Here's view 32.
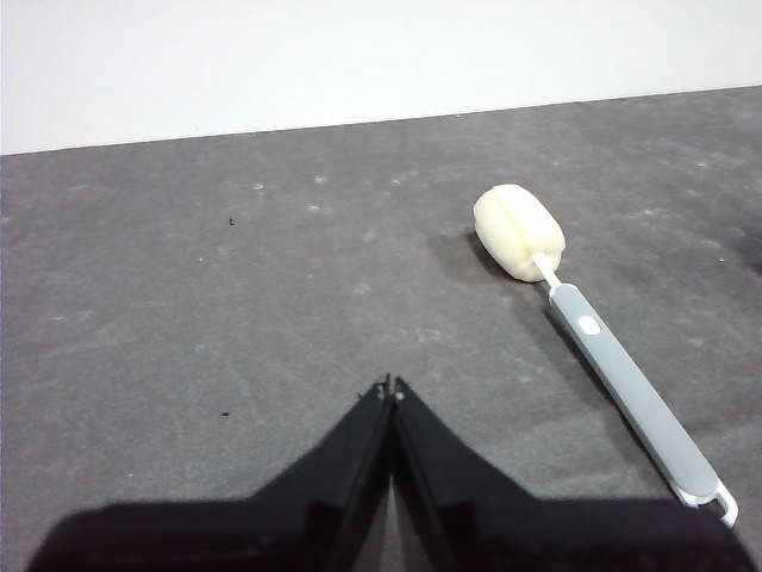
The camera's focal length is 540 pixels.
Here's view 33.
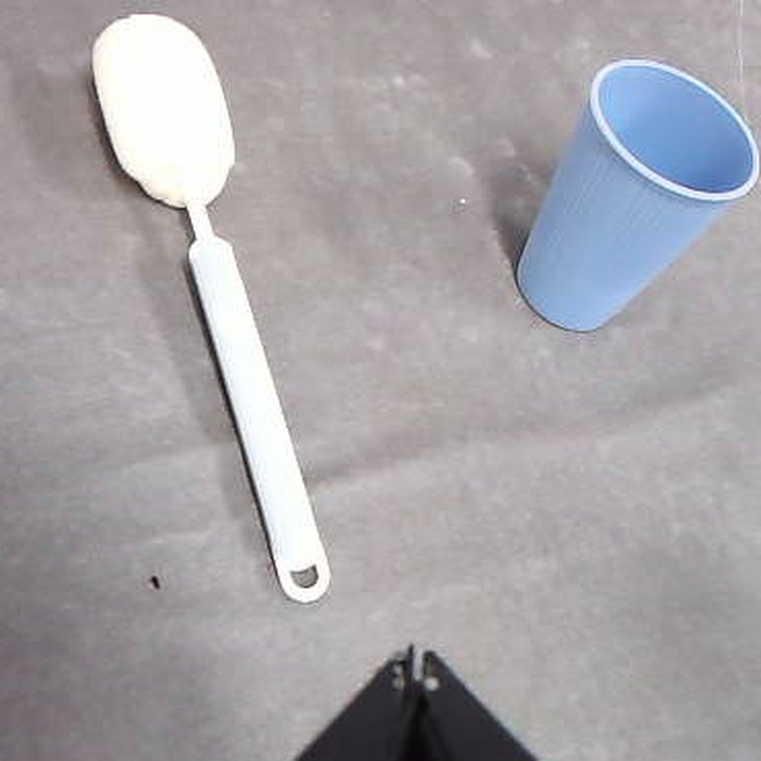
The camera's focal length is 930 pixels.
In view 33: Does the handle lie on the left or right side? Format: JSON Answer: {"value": "left"}
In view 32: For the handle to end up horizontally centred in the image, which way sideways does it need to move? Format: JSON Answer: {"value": "left"}
